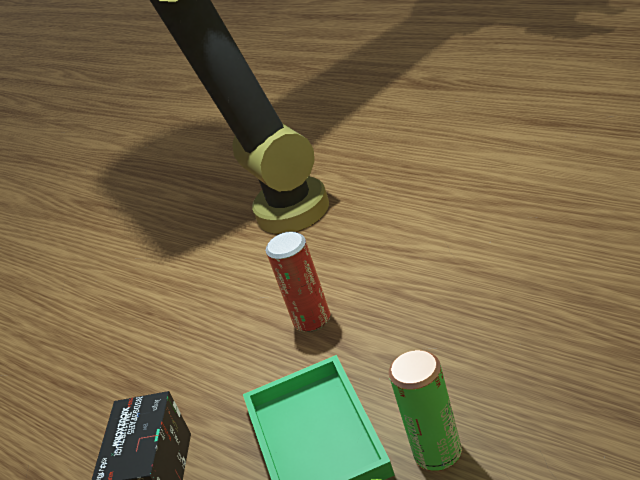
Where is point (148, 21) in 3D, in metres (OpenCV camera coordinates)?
(-0.472, -0.602, 2.401)

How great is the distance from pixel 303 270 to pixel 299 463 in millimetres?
247

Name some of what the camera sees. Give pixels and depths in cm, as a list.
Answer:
- tray (316, 427): 102.1 cm

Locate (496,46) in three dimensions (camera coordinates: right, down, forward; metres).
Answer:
(0.346, -0.379, 1.709)

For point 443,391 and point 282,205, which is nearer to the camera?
point 443,391

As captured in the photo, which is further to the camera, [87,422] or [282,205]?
[282,205]

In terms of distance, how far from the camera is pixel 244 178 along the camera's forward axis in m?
1.551

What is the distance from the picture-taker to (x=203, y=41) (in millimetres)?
1186

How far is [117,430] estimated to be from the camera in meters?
0.996

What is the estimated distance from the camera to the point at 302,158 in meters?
1.323

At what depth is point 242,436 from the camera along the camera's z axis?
41.15 inches

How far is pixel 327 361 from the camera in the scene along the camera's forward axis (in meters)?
1.076

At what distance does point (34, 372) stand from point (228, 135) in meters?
0.642

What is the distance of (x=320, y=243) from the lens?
1.326 metres

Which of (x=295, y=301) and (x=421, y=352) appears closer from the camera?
(x=421, y=352)

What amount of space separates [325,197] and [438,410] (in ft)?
1.878

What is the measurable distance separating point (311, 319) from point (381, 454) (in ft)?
0.850

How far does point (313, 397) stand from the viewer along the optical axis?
106.2 cm
